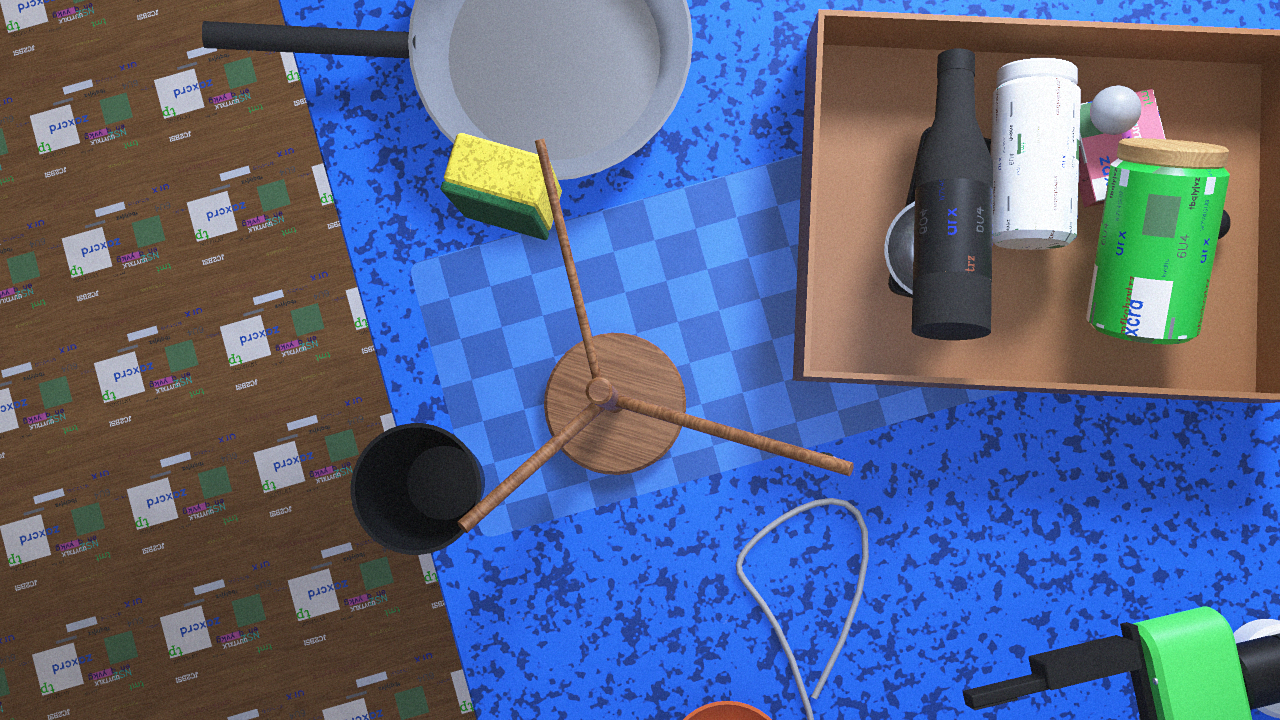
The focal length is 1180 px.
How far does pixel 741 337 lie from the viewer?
1.025 meters

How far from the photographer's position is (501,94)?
1.037m

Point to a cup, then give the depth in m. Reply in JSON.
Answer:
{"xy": [415, 488], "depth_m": 0.914}

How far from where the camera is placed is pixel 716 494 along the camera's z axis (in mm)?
1017

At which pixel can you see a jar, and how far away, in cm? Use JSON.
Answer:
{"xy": [1158, 240], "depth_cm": 91.7}

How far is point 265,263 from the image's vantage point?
192.3 cm

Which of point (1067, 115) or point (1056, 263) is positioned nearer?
point (1067, 115)

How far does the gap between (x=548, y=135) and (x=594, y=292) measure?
0.470 ft

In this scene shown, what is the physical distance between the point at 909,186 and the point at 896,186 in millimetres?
11

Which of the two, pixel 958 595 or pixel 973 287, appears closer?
pixel 973 287

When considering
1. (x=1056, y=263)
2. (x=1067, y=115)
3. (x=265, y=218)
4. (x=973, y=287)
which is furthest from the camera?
(x=265, y=218)

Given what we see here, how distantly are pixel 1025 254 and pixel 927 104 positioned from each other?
6.12 inches

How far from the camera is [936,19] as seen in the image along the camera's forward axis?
0.964 meters

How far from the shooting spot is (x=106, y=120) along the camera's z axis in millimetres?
1941

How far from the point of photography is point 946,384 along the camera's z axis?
962 millimetres

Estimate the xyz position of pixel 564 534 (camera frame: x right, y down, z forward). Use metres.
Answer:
(-0.065, 0.150, 1.017)

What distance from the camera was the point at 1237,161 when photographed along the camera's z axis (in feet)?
3.368

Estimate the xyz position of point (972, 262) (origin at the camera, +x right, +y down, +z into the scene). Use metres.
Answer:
(0.254, -0.074, 0.905)

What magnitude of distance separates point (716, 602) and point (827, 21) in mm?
496
